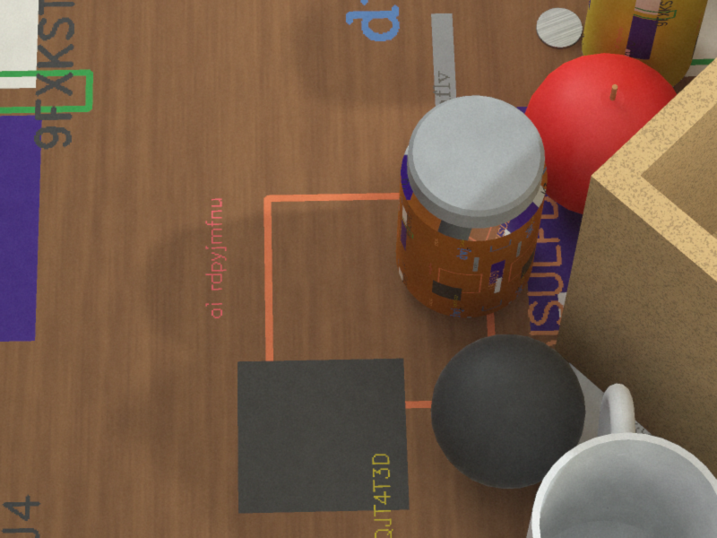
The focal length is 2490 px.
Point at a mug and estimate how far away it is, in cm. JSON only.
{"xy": [626, 485], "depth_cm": 104.4}
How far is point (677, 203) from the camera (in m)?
1.05
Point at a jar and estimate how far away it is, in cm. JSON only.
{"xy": [470, 206], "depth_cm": 103.7}
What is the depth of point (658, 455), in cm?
100.7
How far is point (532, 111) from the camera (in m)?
1.12
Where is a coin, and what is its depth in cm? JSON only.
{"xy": [559, 28], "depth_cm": 119.4}
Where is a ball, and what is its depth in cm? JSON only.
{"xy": [507, 411], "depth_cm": 104.2}
